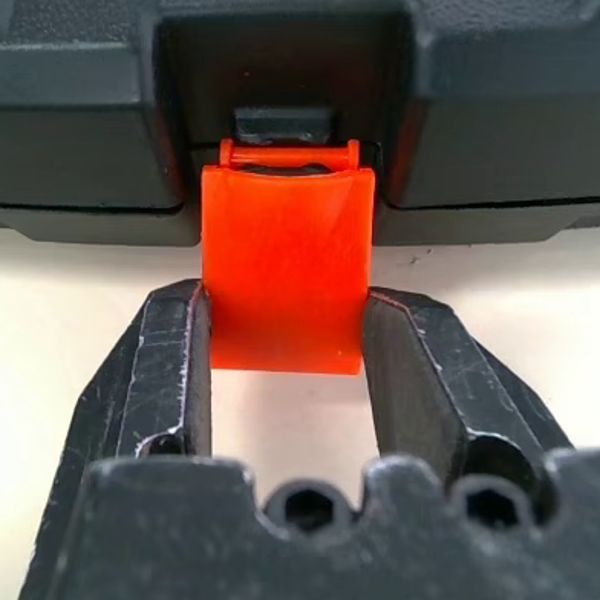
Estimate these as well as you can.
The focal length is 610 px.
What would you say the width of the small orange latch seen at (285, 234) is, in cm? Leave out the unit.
2.7
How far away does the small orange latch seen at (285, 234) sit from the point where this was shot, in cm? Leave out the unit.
9.6
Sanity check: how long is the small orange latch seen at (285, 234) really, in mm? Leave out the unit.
38
